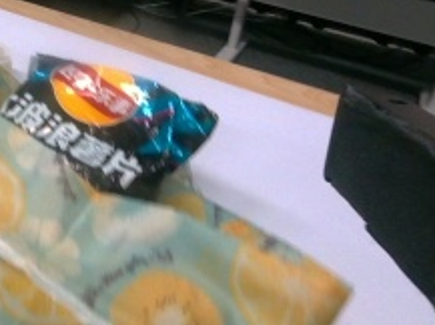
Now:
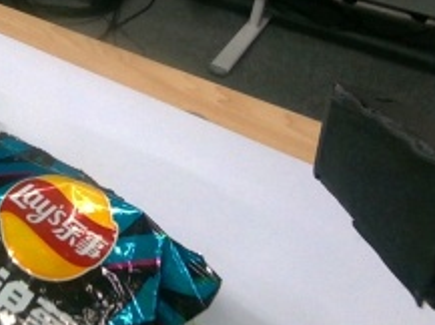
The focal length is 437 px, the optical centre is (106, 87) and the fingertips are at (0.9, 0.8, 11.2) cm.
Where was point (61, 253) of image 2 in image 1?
[98, 109]
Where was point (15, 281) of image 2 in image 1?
[66, 123]
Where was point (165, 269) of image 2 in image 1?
[176, 121]
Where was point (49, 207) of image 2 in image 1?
[87, 80]
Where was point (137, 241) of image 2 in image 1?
[154, 102]
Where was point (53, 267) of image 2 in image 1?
[93, 116]
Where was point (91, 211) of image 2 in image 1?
[118, 83]
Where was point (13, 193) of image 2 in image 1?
[60, 69]
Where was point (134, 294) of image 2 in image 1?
[152, 136]
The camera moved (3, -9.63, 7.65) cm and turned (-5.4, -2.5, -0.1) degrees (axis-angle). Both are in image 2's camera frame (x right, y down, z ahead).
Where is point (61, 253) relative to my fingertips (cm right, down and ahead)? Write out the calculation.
Same point in image 1: (98, 109)
Lens distortion: small
With the camera's turn undone = (98, 109) rotated by (5.4, 2.5, 0.1) degrees = (117, 68)
Parallax in y = 68 − 253 = -185 px
Pixels from centre = 68 − 87 = -19 px
Depth = (focal length × move down − pixels from centre × move ahead) / parallax = (437 × (-9.63) − (-19) × 7.65) / (-185) = (-4208.31 − (-145.35)) / (-185) = -4062.96 / (-185) = 22.0 cm
Right of the camera = (x − centre x) × depth / focal length = (61 − 106) × 22.0 / 437 = -2.3 cm
Down from the camera = (y − centre y) × depth / focal length = (253 − 87) × 22.0 / 437 = 8.4 cm
From the fingertips = (right, down, depth) − fingertips = (-2.3, 8.4, 22.0) − (0.9, 0.8, 11.2) = (-3.2, 7.6, 10.8) cm
Between the fingers? no
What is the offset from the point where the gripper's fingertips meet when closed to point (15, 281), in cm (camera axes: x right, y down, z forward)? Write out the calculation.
Same point in image 1: (66, 123)
Lens distortion: small
With the camera's turn undone = (66, 123) rotated by (5.4, 2.5, 0.1) degrees = (85, 82)
Parallax in y = 82 − 281 = -199 px
Pixels from centre = 82 − 87 = -5 px
Depth = (focal length × move down − pixels from centre × move ahead) / parallax = (437 × (-9.63) − (-5) × 7.65) / (-199) = (-4208.31 − (-38.25)) / (-199) = -4170.06 / (-199) = 21.0 cm
Right of the camera = (x − centre x) × depth / focal length = (15 − 106) × 21.0 / 437 = -4.4 cm
Down from the camera = (y − centre y) × depth / focal length = (281 − 87) × 21.0 / 437 = 9.3 cm
From the fingertips = (right, down, depth) − fingertips = (-4.4, 9.3, 21.0) − (0.9, 0.8, 11.2) = (-5.3, 8.5, 9.8) cm
Between the fingers? no
